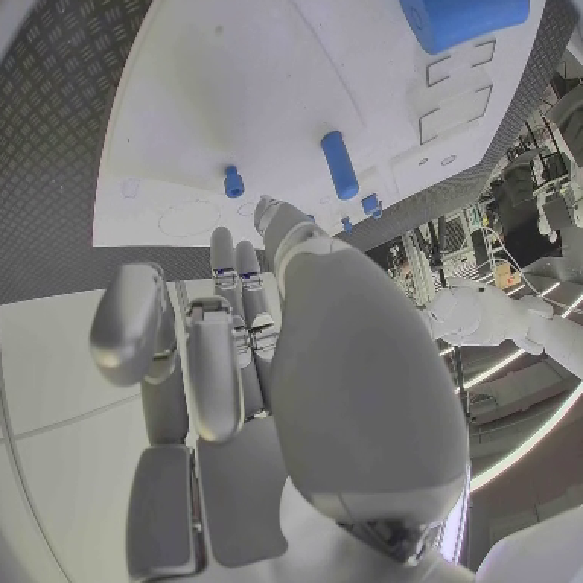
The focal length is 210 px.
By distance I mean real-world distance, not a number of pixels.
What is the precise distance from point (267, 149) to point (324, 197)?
0.388ft

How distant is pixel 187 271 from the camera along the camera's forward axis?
32.5cm

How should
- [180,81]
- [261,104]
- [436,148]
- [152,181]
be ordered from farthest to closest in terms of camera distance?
[436,148] → [152,181] → [261,104] → [180,81]

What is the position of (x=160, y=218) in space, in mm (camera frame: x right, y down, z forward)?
(-124, -55, 167)

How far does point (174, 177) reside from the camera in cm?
11.4

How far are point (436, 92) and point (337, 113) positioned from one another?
74mm

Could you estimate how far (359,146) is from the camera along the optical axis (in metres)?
0.16

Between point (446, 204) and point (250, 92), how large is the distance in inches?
22.63

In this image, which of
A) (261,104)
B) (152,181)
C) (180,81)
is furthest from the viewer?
(152,181)

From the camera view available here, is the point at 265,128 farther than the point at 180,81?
Yes

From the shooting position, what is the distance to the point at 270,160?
0.14 metres

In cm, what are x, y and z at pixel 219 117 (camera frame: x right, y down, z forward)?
(-3.9, -7.4, 9.1)

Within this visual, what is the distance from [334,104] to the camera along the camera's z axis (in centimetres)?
10.5

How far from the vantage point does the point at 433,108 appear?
0.338ft

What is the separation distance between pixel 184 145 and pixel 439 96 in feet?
0.56

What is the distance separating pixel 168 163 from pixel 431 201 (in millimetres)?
493

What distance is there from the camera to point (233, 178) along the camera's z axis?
0.13 m

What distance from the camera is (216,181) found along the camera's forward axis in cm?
14.0

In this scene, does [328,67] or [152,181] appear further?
[152,181]

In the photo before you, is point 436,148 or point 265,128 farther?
point 436,148

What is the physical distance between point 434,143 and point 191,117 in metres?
0.23

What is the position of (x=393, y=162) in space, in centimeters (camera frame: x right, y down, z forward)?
(11.1, -11.4, 19.0)

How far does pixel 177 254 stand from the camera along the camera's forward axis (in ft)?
0.83
